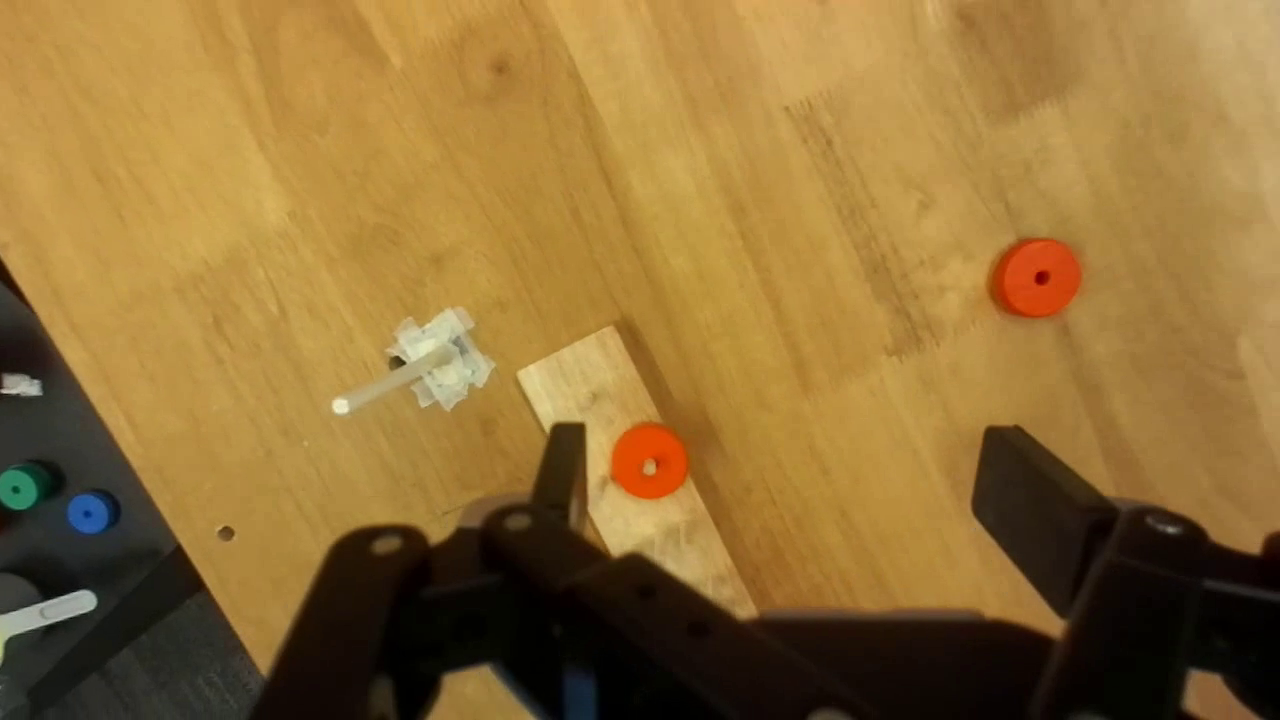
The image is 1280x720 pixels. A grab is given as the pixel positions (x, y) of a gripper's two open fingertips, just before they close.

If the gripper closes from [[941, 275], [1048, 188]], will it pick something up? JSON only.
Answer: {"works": false, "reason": "misses"}

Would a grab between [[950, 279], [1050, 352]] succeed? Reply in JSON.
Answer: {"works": false, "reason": "slips"}

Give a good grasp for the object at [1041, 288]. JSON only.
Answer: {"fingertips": [[1017, 340], [1044, 217]]}

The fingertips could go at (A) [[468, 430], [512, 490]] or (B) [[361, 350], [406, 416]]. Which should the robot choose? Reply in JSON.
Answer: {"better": "B", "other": "misses"}

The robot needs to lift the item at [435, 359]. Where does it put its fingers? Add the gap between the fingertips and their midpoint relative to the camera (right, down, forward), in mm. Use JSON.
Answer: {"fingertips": [[364, 354], [402, 413]], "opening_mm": 29, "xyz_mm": [-106, 8, 301]}

